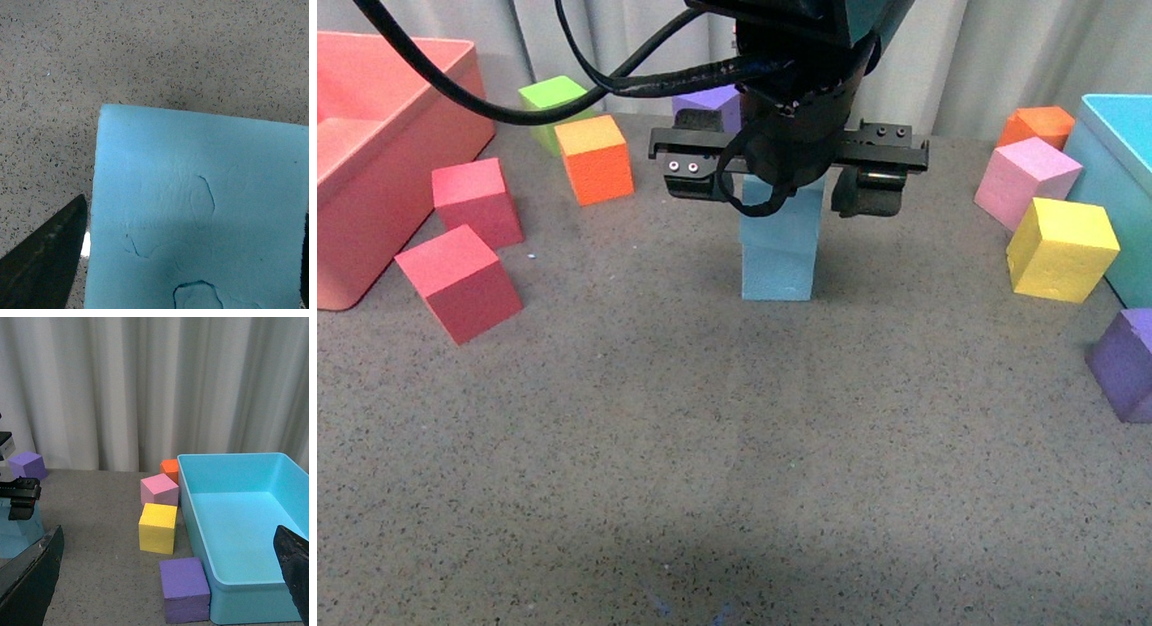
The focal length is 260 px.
### From where this photo was taken, how far away is pixel (295, 339) in m? Number only.
0.551

### From the camera, how far is the turquoise bin located at (245, 530) in m? Number only.
0.502

### From the camera, how far is pixel (22, 567) in m? Number only.
0.072

### How far from the camera would you say pixel (28, 502) is in m? Number only.
0.331

